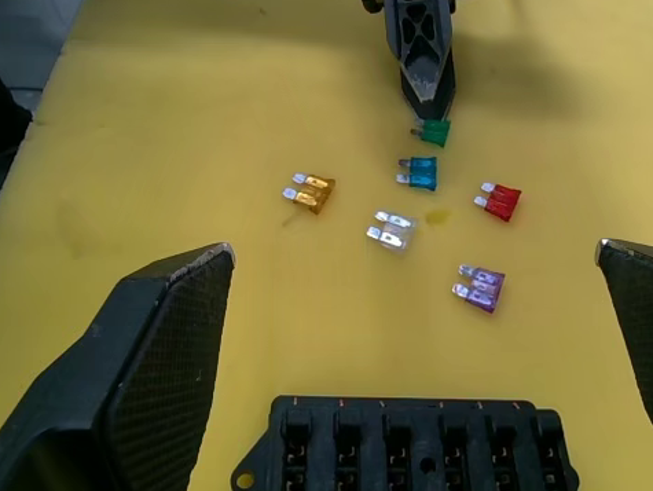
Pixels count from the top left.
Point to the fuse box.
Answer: column 411, row 462
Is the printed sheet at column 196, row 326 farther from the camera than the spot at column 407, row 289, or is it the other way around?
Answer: There isn't a printed sheet in this view.
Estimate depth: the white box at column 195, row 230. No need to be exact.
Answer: The camera can't see the white box from here.
